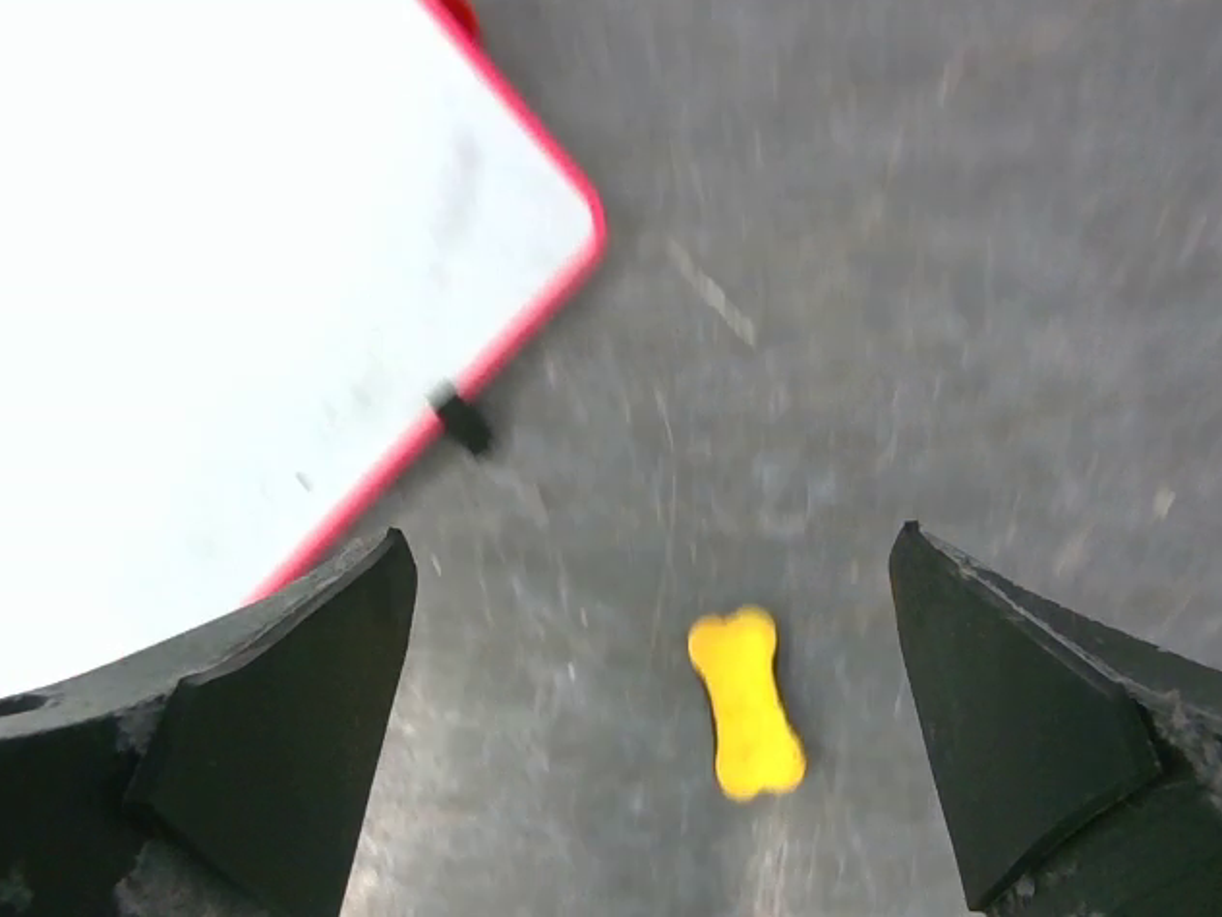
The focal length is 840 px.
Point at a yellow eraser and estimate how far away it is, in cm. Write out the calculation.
Position in the image: (729, 641)
Opposite edges: (727, 616), (764, 790)
Apparent size = sqrt((764 - 727)^2 + (790 - 616)^2) = 178 px
Actual size ≈ 7.0 cm
Depth = focal length * actual size / apparent size = 840 * 7.0 / 178 = 33.0 cm
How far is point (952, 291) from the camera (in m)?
0.41
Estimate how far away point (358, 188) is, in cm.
31.5
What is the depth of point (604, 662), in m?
0.37
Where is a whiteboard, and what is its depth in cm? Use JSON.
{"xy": [223, 219], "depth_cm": 29.1}
